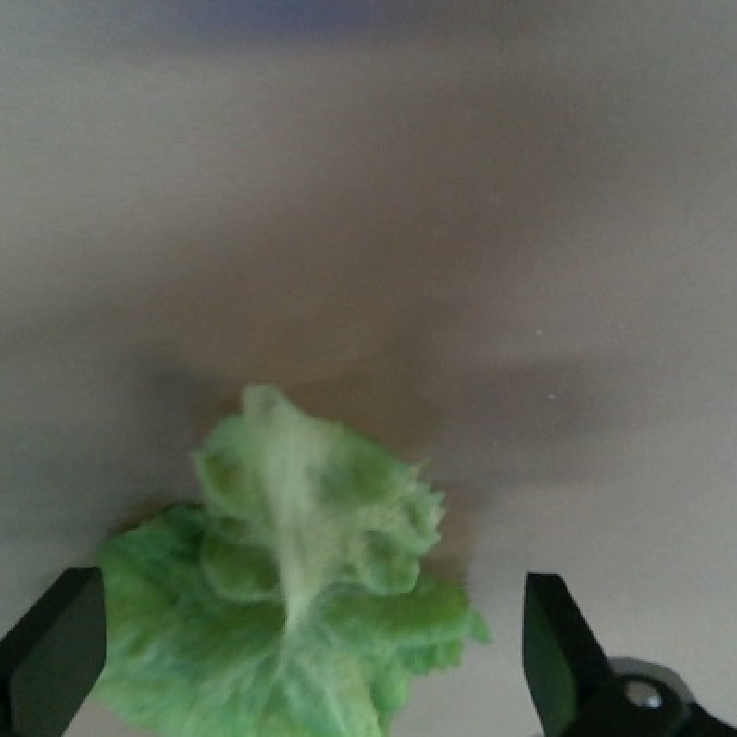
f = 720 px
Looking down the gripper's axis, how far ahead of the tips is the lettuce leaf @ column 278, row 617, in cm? roughly 2.6 cm
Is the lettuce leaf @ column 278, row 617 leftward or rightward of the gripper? left
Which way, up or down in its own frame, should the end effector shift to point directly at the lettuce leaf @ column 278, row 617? down
